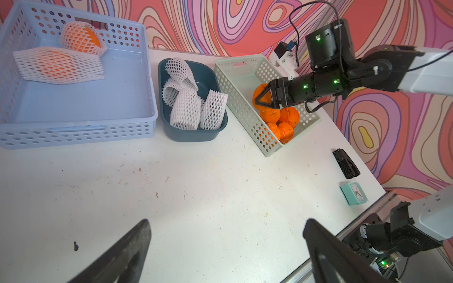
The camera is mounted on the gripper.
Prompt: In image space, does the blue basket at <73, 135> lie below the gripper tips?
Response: No.

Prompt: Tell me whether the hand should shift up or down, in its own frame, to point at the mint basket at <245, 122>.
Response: It's down in the gripper's frame.

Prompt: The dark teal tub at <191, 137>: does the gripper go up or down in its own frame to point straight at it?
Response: The gripper should go down.

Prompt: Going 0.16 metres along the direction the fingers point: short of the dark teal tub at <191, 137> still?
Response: Yes

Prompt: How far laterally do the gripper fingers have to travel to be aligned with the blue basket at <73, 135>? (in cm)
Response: 28.5 centimetres to the left, more or less.

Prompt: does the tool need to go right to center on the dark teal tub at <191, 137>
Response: No

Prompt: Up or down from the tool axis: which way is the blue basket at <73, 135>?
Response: It's down.

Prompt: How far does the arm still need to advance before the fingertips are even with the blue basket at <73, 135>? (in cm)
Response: Roughly 20.3 centimetres.

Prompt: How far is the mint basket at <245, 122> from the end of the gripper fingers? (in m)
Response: About 0.413 metres from the mint basket at <245, 122>.

